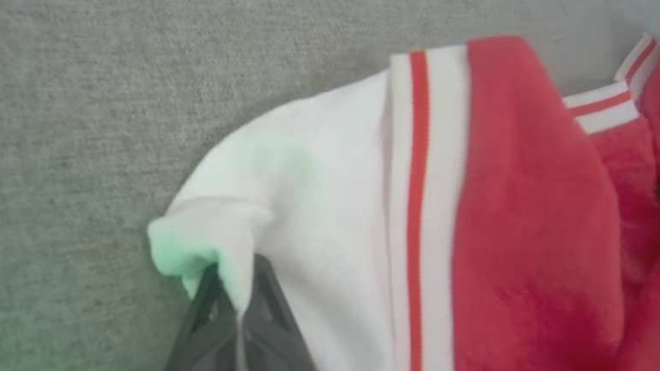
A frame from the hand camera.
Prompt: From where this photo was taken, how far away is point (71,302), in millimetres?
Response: 80 millimetres

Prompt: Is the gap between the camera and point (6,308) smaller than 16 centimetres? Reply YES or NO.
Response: YES

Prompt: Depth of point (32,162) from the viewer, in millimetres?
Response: 83 millimetres

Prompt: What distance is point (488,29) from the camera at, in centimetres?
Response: 18.7 centimetres

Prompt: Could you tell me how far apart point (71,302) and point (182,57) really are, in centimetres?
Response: 6.8 centimetres

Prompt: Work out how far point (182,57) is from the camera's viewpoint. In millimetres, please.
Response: 110 millimetres

